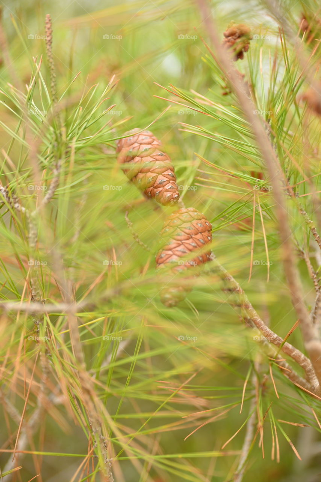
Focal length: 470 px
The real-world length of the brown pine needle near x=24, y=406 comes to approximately 9.8 cm.
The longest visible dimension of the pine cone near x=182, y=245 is 8.3 cm.
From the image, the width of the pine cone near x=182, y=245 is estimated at 3.8 cm.
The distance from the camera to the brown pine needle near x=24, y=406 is 41.5 cm.
